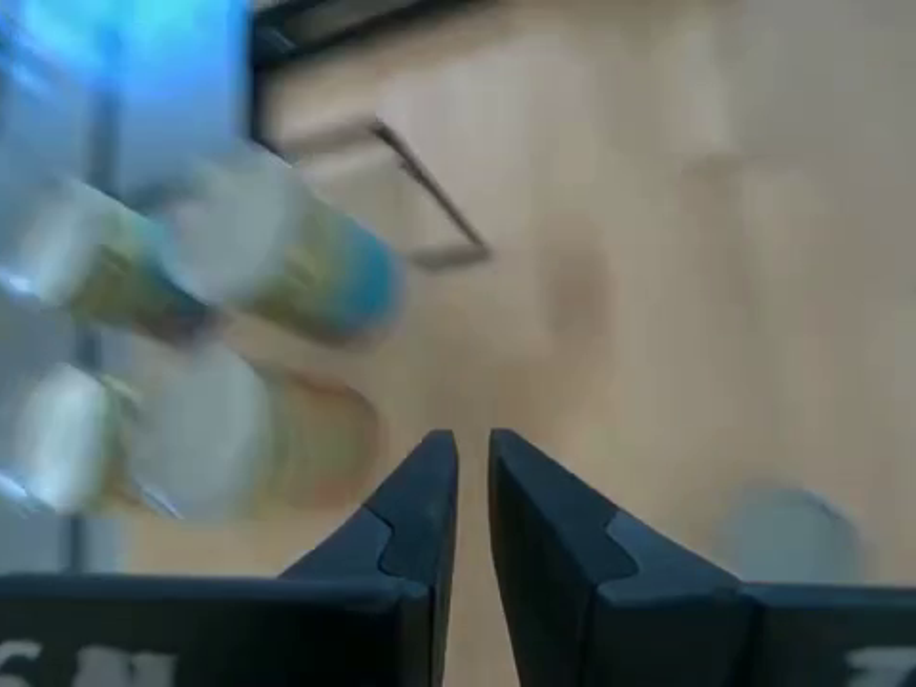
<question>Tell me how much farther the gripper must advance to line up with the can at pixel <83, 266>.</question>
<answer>19.3 cm more.</answer>
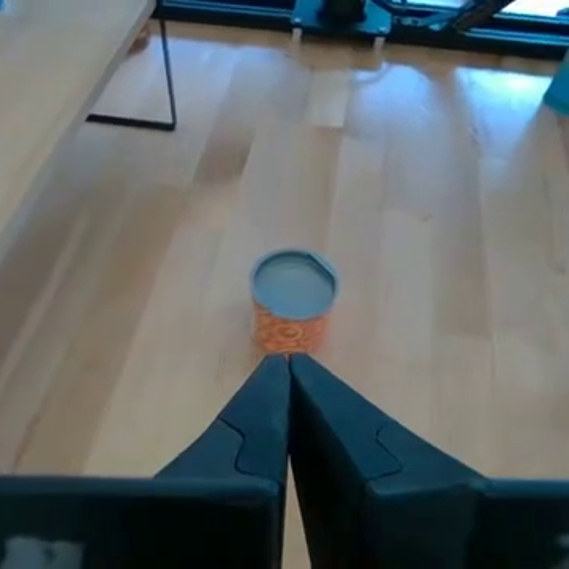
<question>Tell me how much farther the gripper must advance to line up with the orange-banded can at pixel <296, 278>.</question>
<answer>26.9 cm more.</answer>
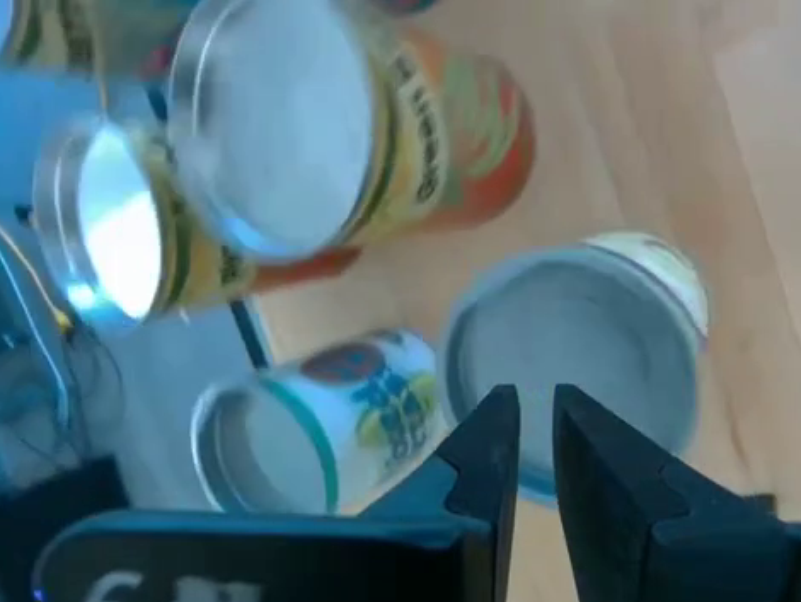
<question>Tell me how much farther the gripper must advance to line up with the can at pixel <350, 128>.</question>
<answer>3.8 cm more.</answer>
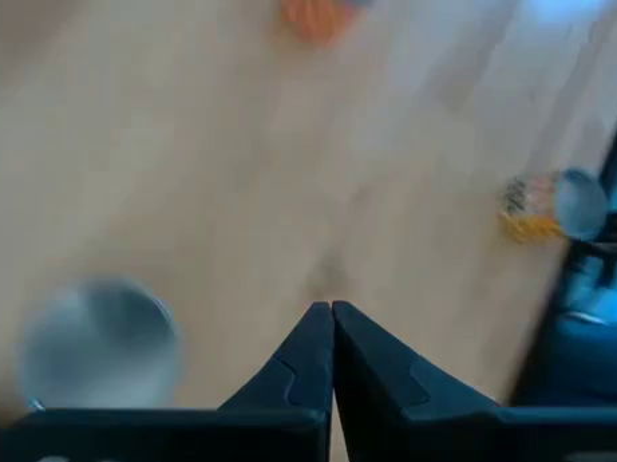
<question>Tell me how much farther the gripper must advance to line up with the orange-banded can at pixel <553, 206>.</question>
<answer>26.4 cm more.</answer>
